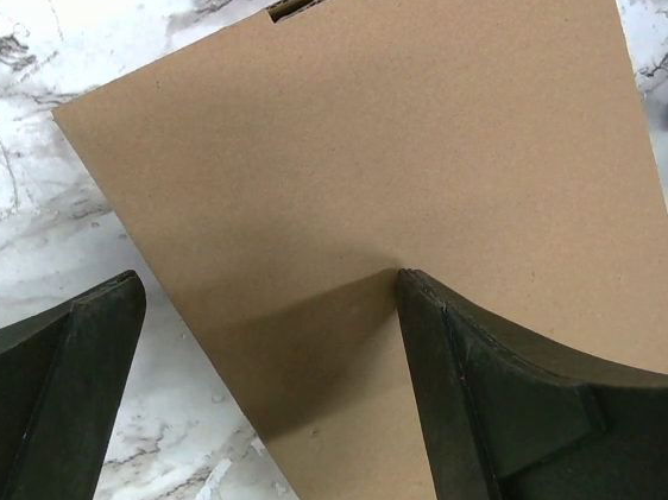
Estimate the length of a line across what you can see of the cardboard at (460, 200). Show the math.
Physical span ≈ 17.4 cm
Edge pixels: (192, 329), (642, 114)
Apparent span = √((642 − 192)² + (329 − 114)²) = 499 px
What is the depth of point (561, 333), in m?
0.176
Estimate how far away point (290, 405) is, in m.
0.156
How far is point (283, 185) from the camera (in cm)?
13.7
